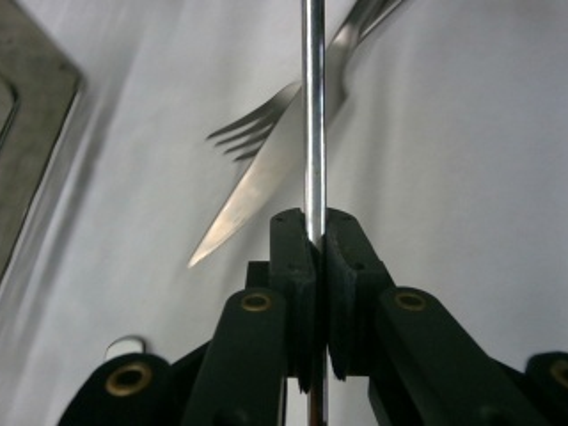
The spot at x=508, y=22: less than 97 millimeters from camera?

nope

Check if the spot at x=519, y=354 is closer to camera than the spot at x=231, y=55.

yep

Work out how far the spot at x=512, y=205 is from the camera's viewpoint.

approximately 167 millimeters

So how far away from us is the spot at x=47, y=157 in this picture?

approximately 183 millimeters

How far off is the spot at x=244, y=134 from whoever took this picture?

approximately 184 millimeters

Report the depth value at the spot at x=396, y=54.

approximately 190 millimeters

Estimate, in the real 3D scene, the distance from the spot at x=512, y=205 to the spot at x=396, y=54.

approximately 89 millimeters

